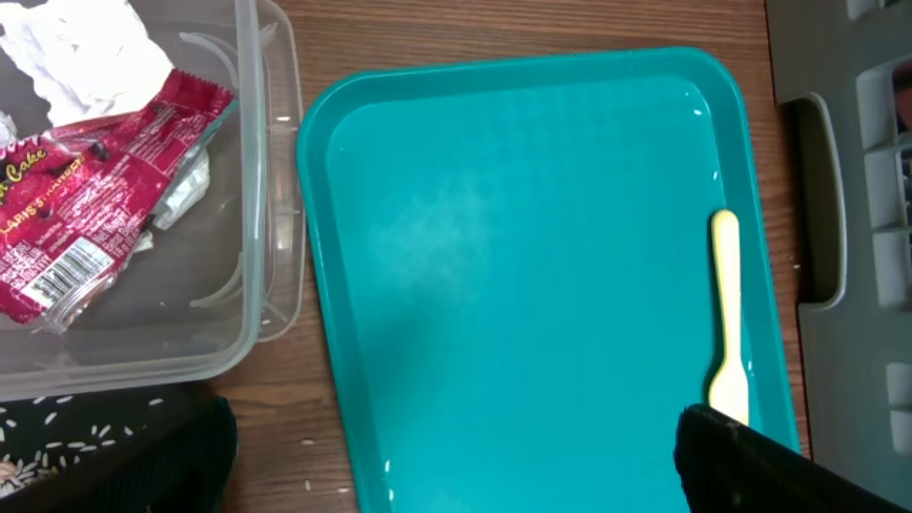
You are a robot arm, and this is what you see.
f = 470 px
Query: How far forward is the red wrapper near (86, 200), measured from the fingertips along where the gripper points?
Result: approximately 12 cm
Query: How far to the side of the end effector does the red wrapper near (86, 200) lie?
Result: left by 16 cm
